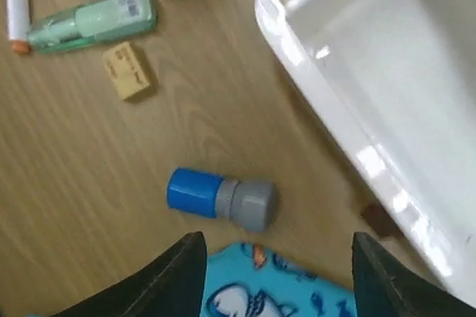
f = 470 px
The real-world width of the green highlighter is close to 2.5 centimeters.
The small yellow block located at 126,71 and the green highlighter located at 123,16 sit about 3.4 centimeters from each other.
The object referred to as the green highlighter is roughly 8.6 centimeters long.
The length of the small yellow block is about 3.3 centimeters.
